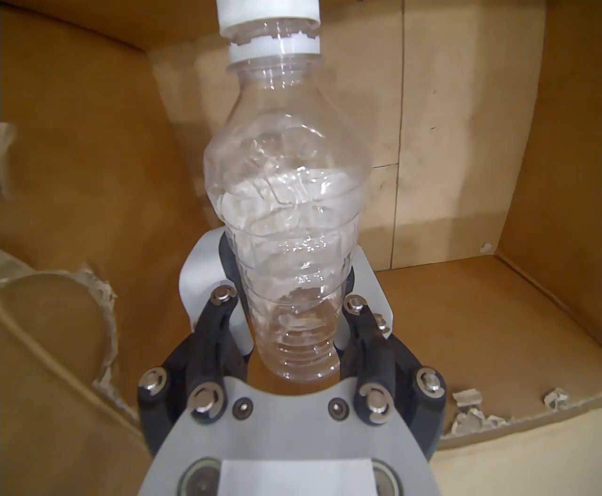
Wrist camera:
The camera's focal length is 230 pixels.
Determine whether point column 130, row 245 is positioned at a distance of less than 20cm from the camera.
Yes.

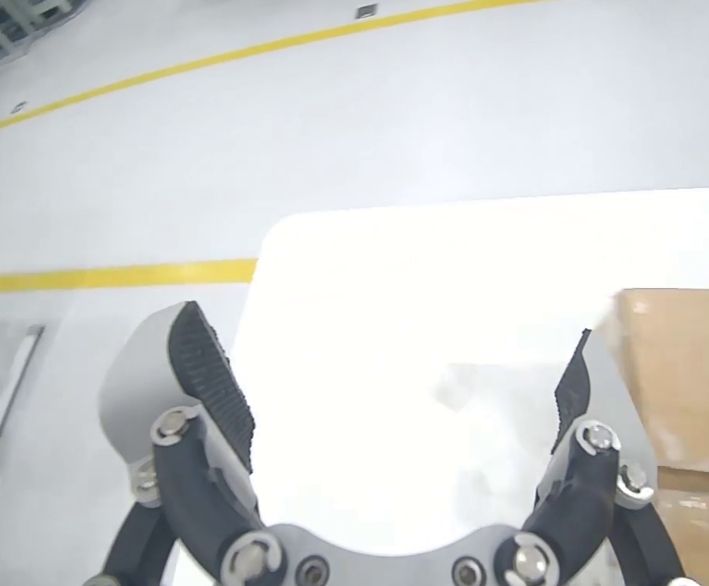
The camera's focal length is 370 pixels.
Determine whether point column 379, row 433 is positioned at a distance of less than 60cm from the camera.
Yes.

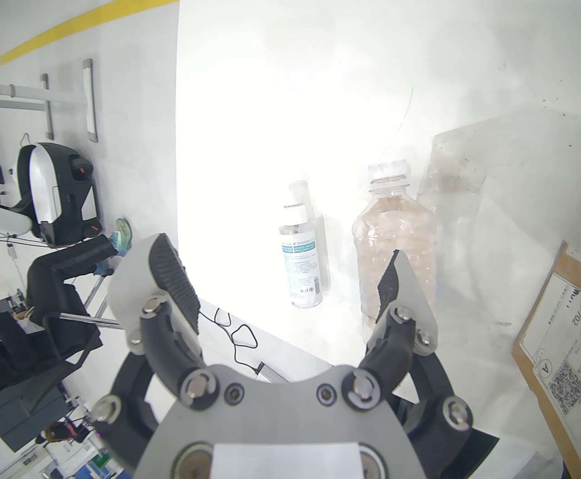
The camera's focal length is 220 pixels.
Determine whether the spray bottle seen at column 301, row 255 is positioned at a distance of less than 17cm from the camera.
No.

